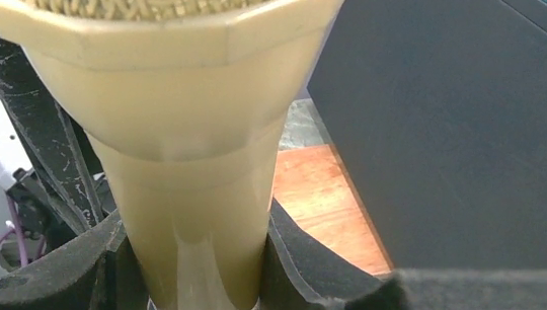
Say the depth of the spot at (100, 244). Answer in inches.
3.7in
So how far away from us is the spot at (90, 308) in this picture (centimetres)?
7.4cm
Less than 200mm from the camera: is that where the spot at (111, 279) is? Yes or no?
Yes
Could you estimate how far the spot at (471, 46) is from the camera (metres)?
0.418m
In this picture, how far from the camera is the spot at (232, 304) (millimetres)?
114mm
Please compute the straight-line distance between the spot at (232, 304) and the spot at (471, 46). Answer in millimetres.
384mm
